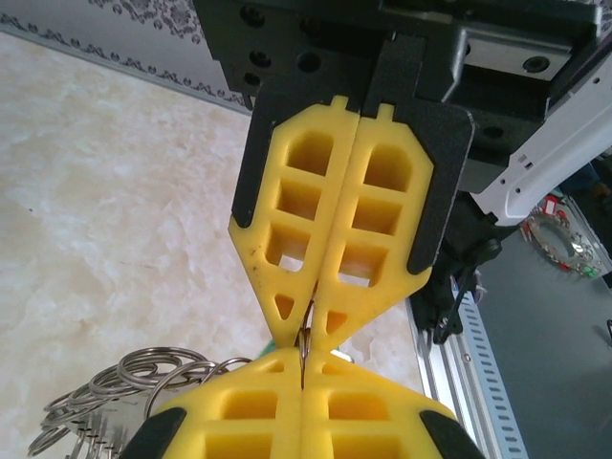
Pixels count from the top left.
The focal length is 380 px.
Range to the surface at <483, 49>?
98 millimetres.
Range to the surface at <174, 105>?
552 millimetres.
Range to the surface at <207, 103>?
584 millimetres.
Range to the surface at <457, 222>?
449 millimetres.
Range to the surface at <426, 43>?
89 millimetres.
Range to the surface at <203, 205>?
462 millimetres.
